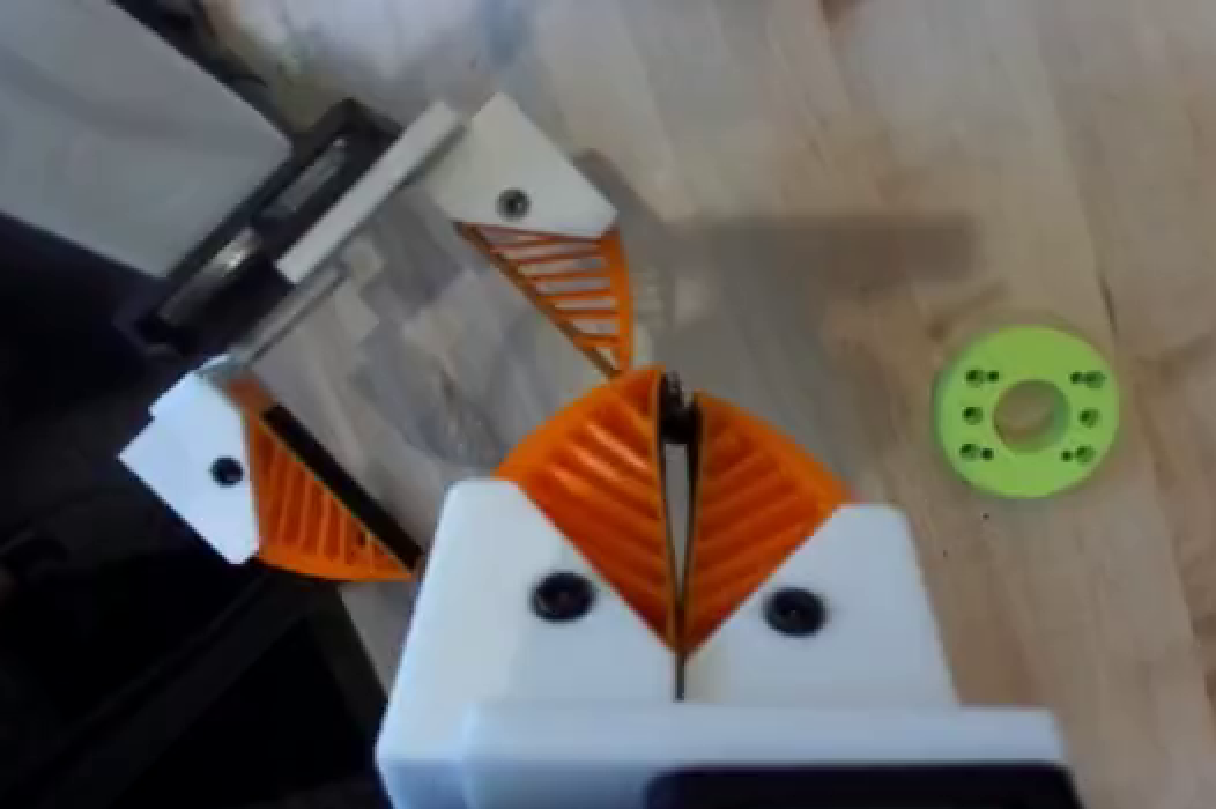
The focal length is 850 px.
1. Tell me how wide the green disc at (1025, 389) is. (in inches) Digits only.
3.6
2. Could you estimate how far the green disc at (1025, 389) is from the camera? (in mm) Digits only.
430
